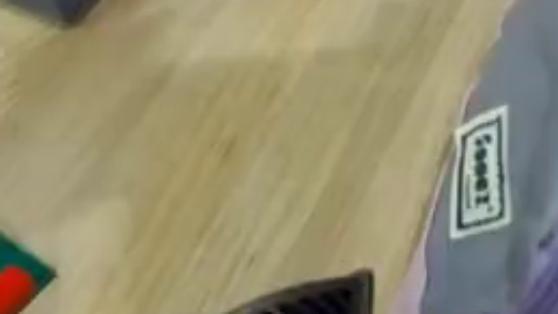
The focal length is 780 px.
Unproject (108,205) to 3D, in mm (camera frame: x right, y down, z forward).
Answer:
(-60, 18, 292)

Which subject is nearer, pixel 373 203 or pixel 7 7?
pixel 373 203

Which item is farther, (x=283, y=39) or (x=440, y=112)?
(x=283, y=39)

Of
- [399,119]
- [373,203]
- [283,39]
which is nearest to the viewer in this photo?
[373,203]

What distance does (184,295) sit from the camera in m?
0.27

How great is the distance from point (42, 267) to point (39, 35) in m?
0.11

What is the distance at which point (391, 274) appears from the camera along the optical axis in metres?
0.27

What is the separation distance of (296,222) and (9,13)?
0.15 meters

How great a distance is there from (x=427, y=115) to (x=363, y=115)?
0.086 ft

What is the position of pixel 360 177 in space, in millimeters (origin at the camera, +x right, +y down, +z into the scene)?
(31, 8, 297)

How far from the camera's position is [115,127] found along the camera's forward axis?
31.2cm

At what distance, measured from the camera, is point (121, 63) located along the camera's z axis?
0.33 meters

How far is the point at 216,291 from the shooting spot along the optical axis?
10.68 inches

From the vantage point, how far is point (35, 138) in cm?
31.0

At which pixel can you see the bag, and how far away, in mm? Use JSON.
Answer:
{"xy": [556, 218], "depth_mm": 185}

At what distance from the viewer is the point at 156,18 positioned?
1.133 feet

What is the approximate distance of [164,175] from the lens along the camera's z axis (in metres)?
0.30

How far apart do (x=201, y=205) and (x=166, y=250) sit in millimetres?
21
